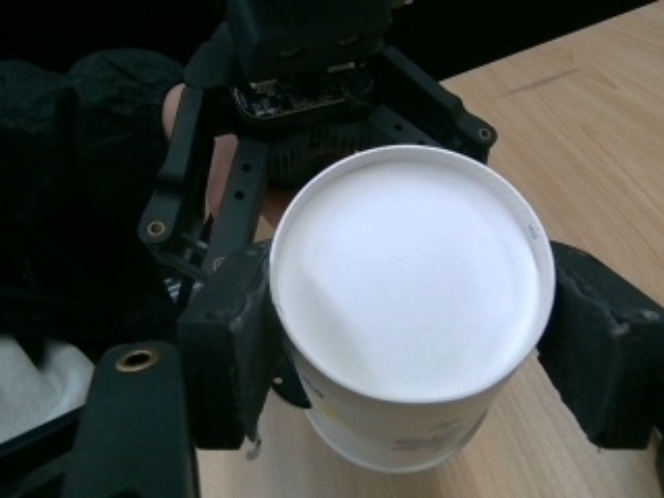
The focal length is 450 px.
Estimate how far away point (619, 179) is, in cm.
32.8
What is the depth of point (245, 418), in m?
0.07
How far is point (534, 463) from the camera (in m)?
0.22
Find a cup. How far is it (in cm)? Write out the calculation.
Location: (413, 270)
Endpoints: (282, 220), (510, 376)
Apparent size = sqrt((510 - 282)**2 + (376 - 220)**2) = 276 px
Real size ~ 5.1 cm
Distance from the camera = focal length * real size / apparent size = 450 * 5.1 / 276 = 8.3 cm
